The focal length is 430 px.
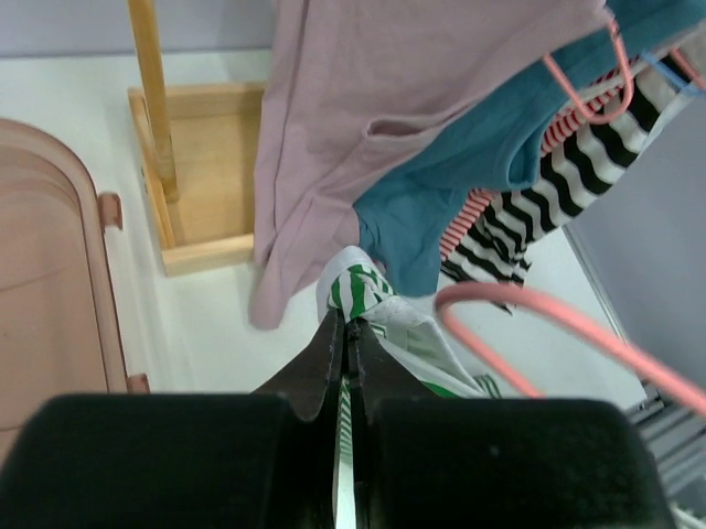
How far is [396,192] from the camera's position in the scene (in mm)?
563

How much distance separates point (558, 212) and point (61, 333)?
0.572 meters

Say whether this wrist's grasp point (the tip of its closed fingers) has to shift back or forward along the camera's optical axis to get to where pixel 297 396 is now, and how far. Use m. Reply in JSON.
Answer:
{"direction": "back", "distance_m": 0.071}

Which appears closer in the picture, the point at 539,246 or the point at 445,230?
the point at 445,230

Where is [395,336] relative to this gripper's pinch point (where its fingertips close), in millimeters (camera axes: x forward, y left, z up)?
(4, -16, -5)

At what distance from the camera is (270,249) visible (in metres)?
0.511

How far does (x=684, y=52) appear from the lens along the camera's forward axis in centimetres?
35.5

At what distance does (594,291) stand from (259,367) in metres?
0.556

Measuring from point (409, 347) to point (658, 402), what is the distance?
0.725 m

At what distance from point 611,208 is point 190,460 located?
82.8 centimetres

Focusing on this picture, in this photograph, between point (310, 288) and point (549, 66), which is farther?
point (310, 288)

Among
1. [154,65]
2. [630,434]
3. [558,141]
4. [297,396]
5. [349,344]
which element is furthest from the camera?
[558,141]

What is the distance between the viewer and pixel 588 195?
0.466 m

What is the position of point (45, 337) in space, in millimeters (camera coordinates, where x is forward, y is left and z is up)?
(451, 328, -73)

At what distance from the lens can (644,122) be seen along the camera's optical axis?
0.395m

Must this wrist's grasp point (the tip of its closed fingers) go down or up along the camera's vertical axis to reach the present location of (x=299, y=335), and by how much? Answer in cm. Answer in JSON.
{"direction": "down", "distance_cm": 6.4}

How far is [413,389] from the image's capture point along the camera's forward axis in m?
0.082

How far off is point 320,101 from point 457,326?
342 mm

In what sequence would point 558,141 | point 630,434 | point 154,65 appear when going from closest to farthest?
point 630,434 → point 154,65 → point 558,141

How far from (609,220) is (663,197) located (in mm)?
95

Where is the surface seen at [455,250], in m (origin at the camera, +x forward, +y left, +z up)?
(0.647, -0.151, 0.027)

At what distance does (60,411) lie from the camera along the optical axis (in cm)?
3.3

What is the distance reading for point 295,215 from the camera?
1.696ft

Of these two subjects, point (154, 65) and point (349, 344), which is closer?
point (349, 344)

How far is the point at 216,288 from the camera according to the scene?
0.525 metres

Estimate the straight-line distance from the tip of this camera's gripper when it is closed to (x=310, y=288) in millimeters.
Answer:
415

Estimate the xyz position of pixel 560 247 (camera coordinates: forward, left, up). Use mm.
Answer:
(723, -349, 36)
